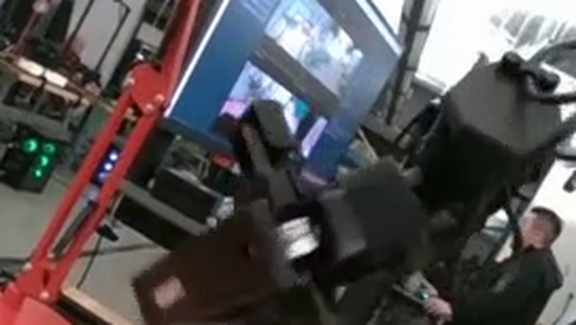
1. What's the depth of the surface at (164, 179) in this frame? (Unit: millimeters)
1172 mm
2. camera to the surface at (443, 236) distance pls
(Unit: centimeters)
43.1 cm
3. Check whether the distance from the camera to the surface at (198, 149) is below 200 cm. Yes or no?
Yes
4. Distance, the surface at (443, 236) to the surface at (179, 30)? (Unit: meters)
0.365 m
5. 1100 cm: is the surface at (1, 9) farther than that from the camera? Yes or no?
No
